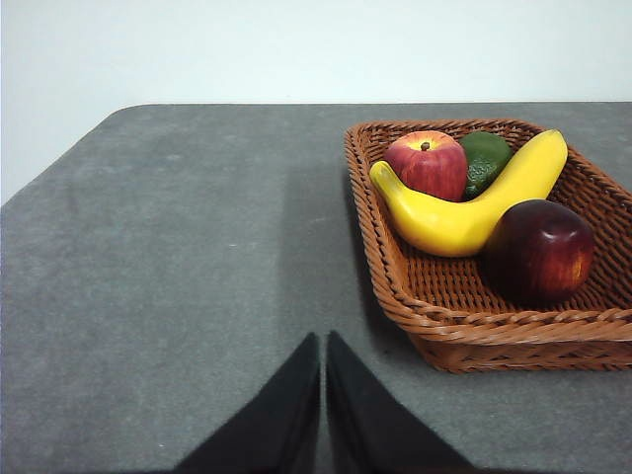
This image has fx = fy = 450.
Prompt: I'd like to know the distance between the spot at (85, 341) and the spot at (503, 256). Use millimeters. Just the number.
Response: 267

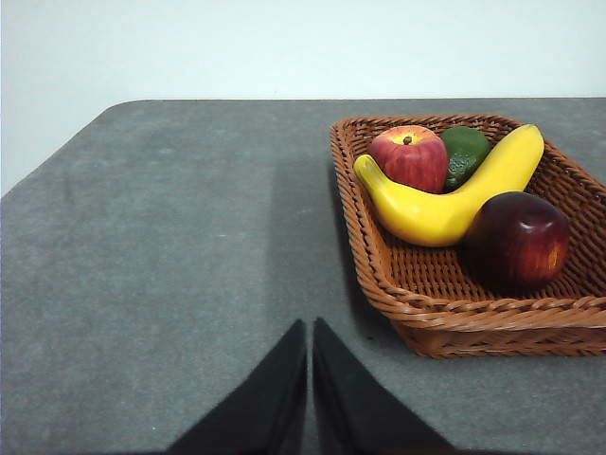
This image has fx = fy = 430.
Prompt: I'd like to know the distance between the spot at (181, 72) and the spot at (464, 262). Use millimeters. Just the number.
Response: 533

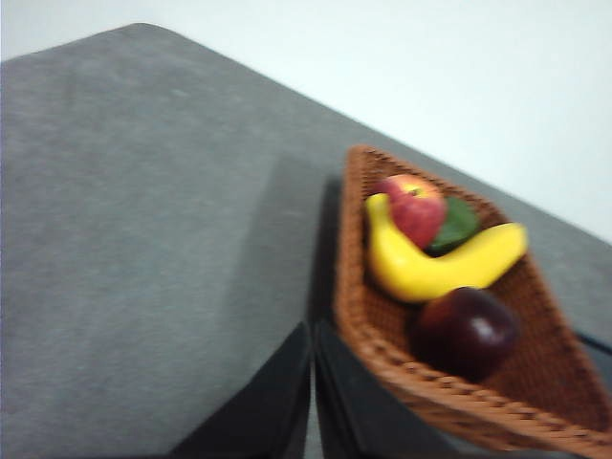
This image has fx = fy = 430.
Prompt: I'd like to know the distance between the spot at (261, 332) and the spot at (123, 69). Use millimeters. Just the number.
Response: 362

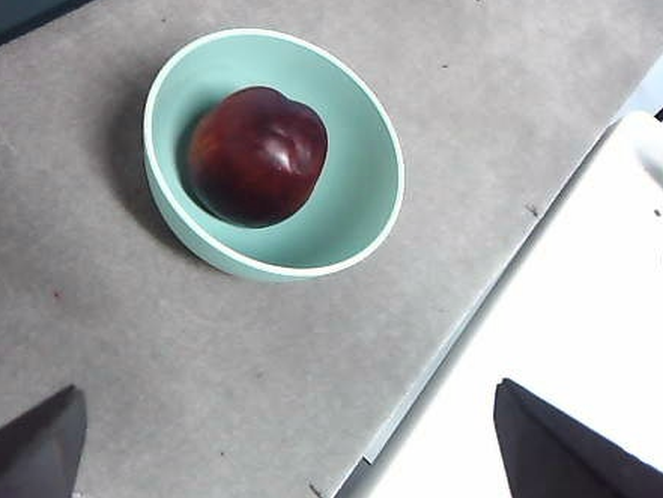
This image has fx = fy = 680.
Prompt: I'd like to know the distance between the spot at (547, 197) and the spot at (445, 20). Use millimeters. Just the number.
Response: 135

